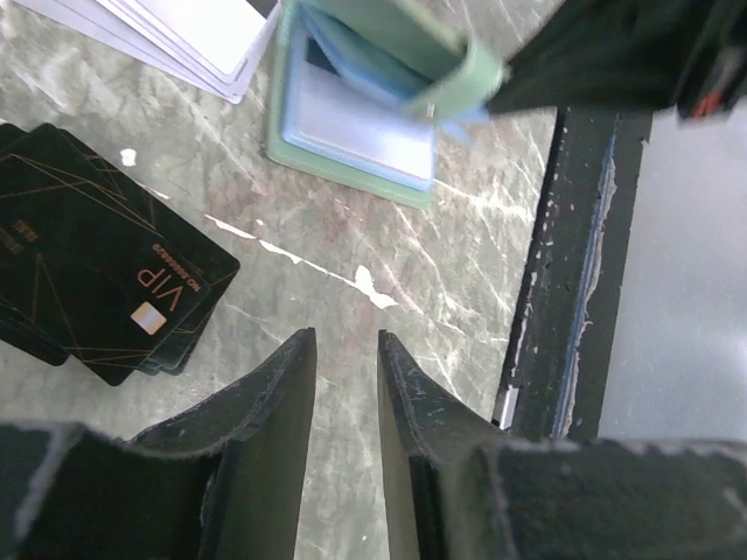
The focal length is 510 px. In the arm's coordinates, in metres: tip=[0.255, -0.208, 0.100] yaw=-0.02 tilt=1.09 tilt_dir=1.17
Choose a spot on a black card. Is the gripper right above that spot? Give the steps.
Black card: at (88, 271)
Going straight down, the gripper lands at: (231, 334)
Offset right in the image ~ -0.059 m
Offset up in the image ~ 0.024 m
Image right, in the arm's axes = (cos(yaw), sin(yaw)) = (cos(-0.02), sin(-0.02)) = (1.000, -0.020)
Image up, in the arm's axes = (-sin(yaw), cos(yaw)) = (0.020, 1.000)
Move = offset right * image right + offset up * image up = -0.059 * (1.000, -0.020) + 0.024 * (0.020, 1.000) = (-0.059, 0.025) m
Goal = tip + move = (0.255, -0.208) + (-0.059, 0.025) = (0.196, -0.183) m
Distance to move = sqrt((-0.059)**2 + 0.025**2) = 0.064 m
Lined up (within 0.02 m)? 0.064 >= 0.02, so no
